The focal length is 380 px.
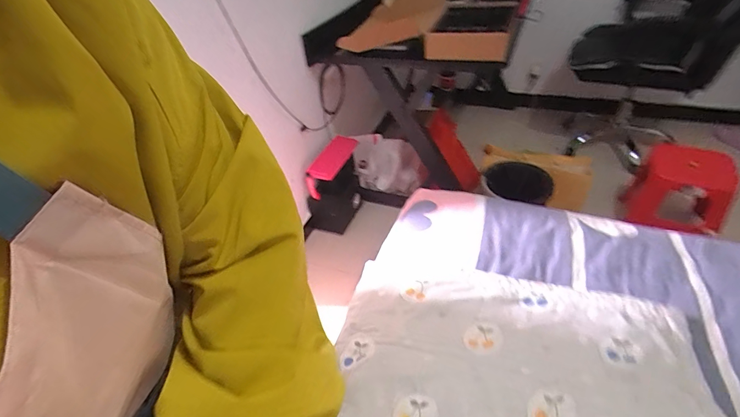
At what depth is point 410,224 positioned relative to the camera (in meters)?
1.099

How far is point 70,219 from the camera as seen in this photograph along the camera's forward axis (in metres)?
0.177

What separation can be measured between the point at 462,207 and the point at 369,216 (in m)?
0.817

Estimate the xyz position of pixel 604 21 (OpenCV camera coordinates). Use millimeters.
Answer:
(1169, -930, 1912)

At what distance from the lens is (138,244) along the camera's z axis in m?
0.218

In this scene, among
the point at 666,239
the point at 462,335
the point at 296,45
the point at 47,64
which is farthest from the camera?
the point at 296,45

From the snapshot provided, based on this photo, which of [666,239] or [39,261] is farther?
[666,239]

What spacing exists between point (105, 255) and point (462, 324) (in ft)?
2.289

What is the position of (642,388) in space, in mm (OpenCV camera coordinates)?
(455, 301, 641)

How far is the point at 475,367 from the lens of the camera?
0.703 m

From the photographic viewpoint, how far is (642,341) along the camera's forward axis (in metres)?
0.724

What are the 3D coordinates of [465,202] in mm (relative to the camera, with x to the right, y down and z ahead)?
(288, -19, 1151)

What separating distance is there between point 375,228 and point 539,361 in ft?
4.027

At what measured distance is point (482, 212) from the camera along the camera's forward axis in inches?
42.65

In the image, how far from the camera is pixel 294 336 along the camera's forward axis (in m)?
0.253

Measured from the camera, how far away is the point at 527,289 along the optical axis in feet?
2.786

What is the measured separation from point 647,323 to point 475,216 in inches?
17.89

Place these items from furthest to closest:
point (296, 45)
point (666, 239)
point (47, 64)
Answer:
point (296, 45)
point (666, 239)
point (47, 64)

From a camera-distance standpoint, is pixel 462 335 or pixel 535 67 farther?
pixel 535 67

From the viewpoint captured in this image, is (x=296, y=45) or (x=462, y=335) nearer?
(x=462, y=335)

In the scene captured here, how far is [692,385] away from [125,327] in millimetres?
850

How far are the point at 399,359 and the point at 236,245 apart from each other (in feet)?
1.855

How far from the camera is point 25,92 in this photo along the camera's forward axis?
0.156m
